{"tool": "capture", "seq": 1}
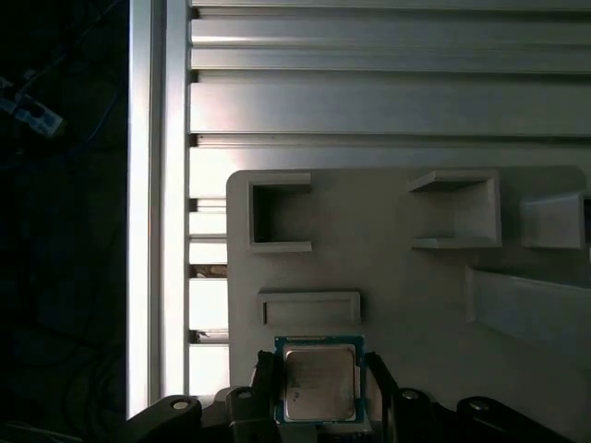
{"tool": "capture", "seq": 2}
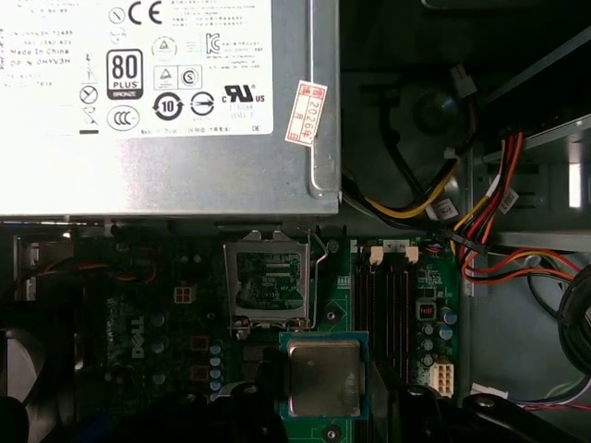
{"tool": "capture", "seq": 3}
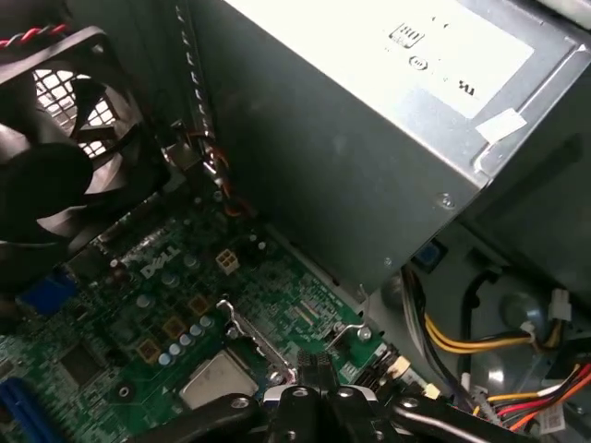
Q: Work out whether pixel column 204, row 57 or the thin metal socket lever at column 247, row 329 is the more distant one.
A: The thin metal socket lever at column 247, row 329 is the farther one.
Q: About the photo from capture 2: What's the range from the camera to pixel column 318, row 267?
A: Its depth is about 22.8 centimetres.
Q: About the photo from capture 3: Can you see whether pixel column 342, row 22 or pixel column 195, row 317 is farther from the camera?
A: Pixel column 195, row 317 is the more distant one.
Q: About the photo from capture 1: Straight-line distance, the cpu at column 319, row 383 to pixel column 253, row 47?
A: It comes to 19.5 centimetres.
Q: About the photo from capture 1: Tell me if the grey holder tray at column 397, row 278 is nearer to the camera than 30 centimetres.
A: yes
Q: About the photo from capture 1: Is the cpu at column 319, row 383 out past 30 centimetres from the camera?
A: no
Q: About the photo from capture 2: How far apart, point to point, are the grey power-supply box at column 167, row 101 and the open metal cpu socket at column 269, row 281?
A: 15.7 centimetres or so.
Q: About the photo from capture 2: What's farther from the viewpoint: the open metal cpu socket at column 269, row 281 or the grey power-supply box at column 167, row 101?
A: The open metal cpu socket, by depth.
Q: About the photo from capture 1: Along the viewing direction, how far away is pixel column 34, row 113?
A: It's roughly 103.6 centimetres from the lens.
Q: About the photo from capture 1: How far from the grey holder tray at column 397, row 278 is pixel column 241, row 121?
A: I get 13.3 centimetres.
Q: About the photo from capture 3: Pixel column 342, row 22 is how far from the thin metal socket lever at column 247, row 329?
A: ~15.7 centimetres
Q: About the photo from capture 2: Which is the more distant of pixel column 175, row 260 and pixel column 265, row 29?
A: Pixel column 175, row 260 is further away.
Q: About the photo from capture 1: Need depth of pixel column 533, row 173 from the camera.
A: 21.9 centimetres, roughly.
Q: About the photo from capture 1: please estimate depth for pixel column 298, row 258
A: Looks like 21.4 centimetres.
